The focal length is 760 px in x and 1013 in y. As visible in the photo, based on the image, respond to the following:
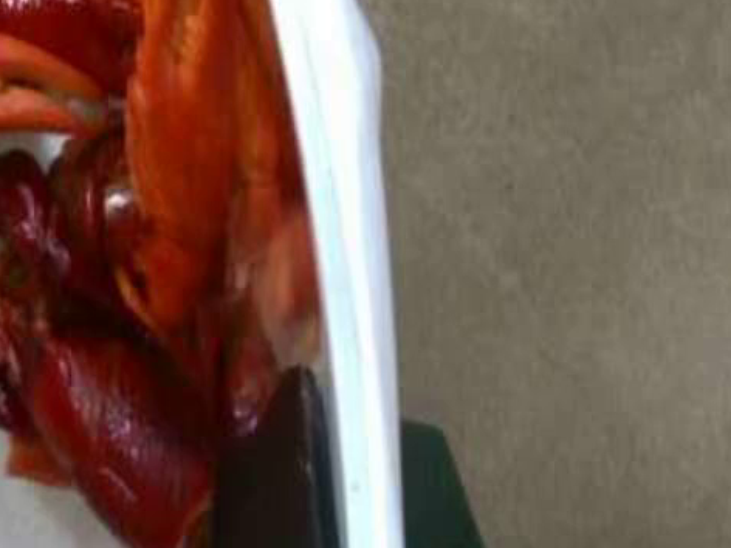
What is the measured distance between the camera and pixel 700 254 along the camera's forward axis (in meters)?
0.668

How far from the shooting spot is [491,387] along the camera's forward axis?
0.742 m

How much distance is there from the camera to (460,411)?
75.8cm

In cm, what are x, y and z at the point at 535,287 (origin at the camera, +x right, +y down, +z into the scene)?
(15.3, 1.0, 72.3)

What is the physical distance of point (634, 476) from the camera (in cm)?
68.7

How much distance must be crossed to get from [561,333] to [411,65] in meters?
0.249

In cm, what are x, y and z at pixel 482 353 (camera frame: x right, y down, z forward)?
(11.0, 5.9, 74.6)

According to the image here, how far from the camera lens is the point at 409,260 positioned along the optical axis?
2.562 ft

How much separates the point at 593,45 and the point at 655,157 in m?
0.091

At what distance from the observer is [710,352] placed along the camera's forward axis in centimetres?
66.4

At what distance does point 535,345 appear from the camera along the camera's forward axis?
722mm

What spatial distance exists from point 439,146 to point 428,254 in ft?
0.264

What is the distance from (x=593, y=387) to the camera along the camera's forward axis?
70.0 cm

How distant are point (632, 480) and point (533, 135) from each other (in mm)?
246

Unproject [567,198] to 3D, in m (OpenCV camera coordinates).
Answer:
(0.177, -0.049, 0.711)

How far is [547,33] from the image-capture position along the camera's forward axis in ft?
2.358
